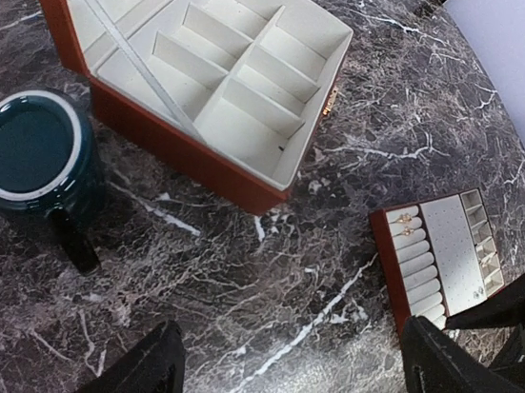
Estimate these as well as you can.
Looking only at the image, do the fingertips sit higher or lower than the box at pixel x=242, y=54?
lower
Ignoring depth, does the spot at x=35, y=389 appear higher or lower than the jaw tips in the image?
lower
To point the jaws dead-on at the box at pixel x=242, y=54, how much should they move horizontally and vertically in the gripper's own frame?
4.5 cm to the left, 6.3 cm up
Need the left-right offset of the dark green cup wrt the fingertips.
12.9 cm to the left
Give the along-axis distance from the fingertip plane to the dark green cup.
6.2 cm
